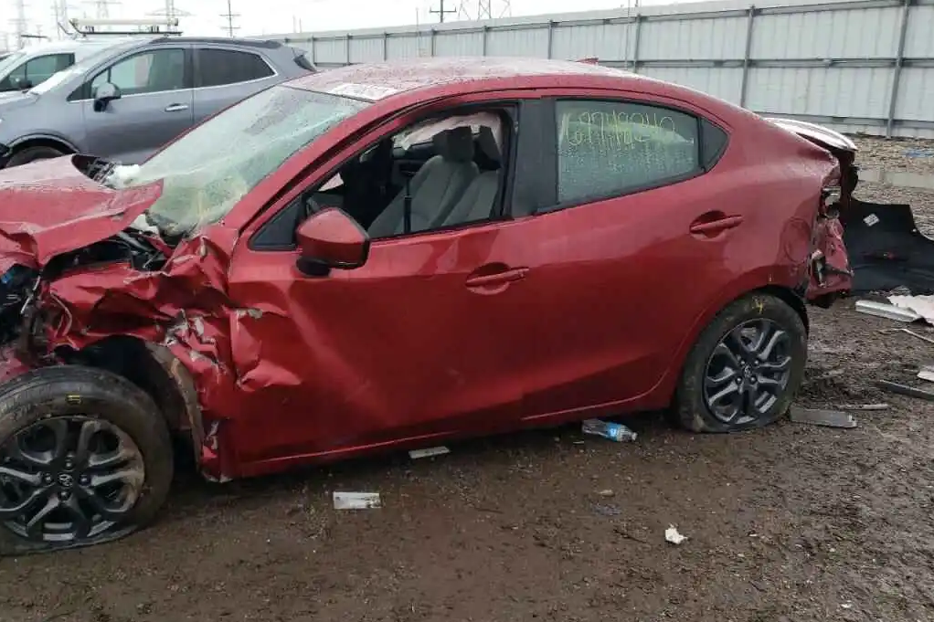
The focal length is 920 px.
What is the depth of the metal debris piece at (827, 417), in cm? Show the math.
Edges: (788, 415), (856, 422)
Actual span ≈ 34.5 cm
Span in pixels = √((856 − 788)² + (422 − 415)²) = 68 px
Distance from the camera = focal length × actual span / span in pixels = 920 × 34.5 / 68 = 466.8 cm
